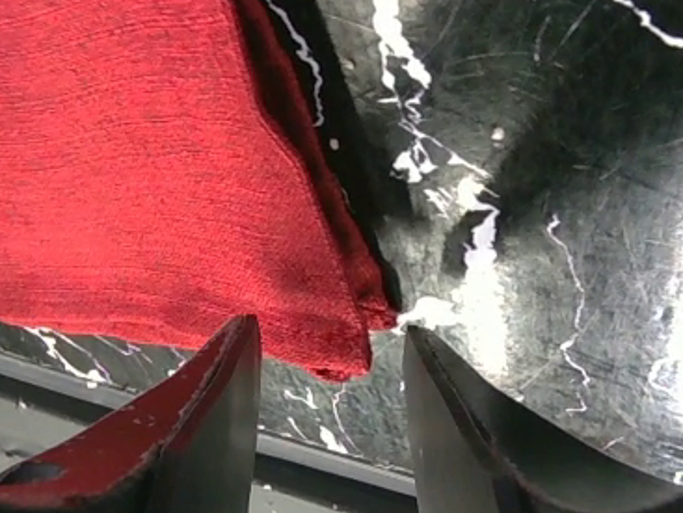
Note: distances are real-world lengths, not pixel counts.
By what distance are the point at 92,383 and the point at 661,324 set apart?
8.59 inches

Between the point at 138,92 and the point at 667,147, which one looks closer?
the point at 667,147

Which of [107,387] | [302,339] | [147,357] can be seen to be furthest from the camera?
[107,387]

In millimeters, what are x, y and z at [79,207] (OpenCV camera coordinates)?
(-64, -12, 176)

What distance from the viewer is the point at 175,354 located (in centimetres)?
22.9

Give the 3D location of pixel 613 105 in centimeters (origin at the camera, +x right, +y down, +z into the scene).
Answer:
(4.0, -2.3, 10.8)

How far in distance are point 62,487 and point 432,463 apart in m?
0.056

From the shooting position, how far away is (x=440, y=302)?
0.518 feet

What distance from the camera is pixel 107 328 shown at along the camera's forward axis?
8.26 inches

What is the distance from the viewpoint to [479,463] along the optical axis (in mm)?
80

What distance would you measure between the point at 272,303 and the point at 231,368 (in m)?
0.046

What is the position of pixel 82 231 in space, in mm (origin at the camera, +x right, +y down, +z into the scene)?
(-66, -6, 184)

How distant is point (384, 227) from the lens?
0.486 feet

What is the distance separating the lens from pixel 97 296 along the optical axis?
0.202 meters

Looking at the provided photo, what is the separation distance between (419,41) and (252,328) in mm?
63

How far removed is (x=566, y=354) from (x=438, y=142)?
57 millimetres

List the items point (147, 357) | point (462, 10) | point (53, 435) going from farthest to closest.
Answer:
point (53, 435) > point (147, 357) > point (462, 10)

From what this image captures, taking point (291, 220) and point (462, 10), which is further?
point (291, 220)

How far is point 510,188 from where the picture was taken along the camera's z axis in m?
0.127

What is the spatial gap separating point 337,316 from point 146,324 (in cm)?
6.8

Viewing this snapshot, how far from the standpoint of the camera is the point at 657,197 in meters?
0.116

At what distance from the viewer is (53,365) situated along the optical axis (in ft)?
0.942

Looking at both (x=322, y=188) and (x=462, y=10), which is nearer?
(x=462, y=10)
